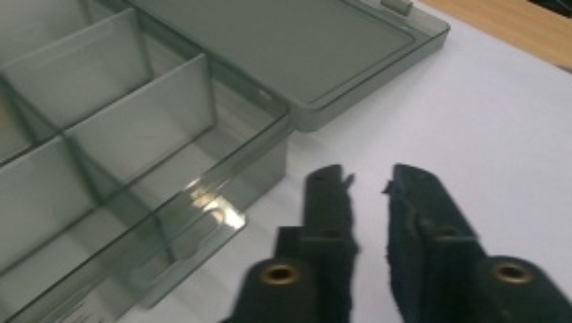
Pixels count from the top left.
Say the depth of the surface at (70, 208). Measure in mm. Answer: 181 mm.
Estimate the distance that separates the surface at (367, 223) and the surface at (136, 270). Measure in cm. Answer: 9.4 cm.
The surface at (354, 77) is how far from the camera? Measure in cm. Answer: 25.1 cm.
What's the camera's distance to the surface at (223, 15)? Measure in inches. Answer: 11.2 in.
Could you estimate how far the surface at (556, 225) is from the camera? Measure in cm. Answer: 18.8 cm.
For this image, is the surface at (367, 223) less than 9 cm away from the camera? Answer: No.
